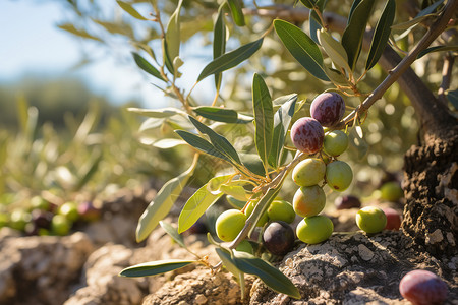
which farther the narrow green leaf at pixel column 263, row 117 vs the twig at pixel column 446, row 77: twig
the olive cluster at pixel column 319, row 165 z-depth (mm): 352
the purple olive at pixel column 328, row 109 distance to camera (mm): 358
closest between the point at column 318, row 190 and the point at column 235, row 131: point at column 318, row 190
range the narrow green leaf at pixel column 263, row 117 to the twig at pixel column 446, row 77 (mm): 156
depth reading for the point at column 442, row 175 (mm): 383
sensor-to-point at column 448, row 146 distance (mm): 384
